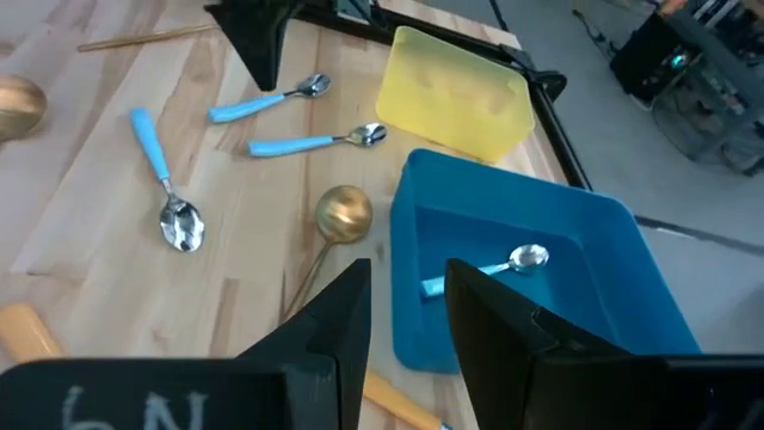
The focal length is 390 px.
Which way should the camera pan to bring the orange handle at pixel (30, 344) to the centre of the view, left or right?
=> Left.
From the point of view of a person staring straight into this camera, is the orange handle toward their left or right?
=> Right.
